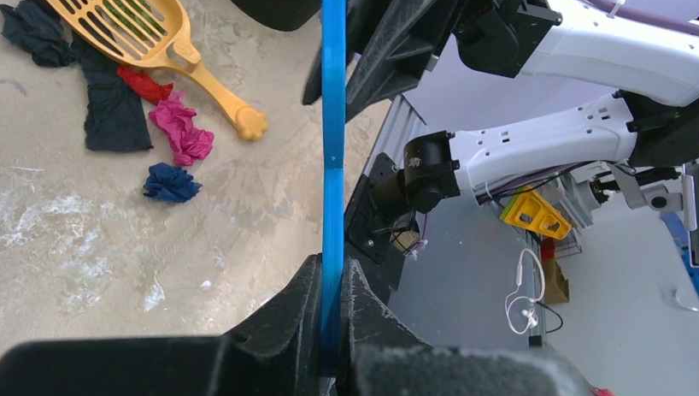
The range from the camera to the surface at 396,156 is sixty-seven centimetres.
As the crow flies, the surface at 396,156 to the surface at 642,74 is thirty-nine centimetres.
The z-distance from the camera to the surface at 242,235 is forty centimetres.
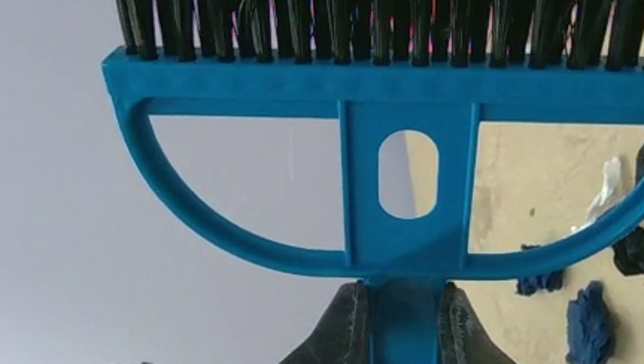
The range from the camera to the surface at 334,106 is twelve centimetres.
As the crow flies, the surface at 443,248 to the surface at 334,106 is four centimetres.
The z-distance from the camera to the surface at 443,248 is thirteen centimetres.
